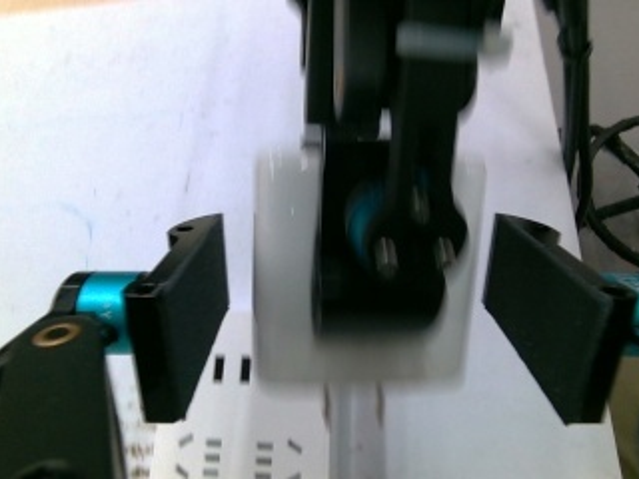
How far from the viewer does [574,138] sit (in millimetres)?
256

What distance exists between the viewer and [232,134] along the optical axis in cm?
30.1

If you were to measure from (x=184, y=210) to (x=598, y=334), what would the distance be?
25.5 centimetres

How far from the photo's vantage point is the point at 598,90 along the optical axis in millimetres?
947

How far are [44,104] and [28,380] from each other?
1.160ft

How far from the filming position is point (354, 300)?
11.7 cm

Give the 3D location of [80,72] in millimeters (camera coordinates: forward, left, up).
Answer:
(346, 191, 134)

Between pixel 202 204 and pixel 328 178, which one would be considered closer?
pixel 328 178

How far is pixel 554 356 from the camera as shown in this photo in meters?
0.086

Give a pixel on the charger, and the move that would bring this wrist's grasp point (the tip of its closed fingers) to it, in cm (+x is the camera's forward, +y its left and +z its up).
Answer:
[292, 300], offset (1.2, 1.7, -1.0)

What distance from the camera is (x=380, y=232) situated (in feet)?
0.359

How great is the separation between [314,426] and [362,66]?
16.0 cm

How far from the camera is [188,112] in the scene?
1.029 ft

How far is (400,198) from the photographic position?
0.107 m

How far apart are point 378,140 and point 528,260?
0.158 feet

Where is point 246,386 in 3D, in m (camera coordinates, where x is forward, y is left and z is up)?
(0.211, 0.036, -0.072)

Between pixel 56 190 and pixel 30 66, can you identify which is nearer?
pixel 56 190
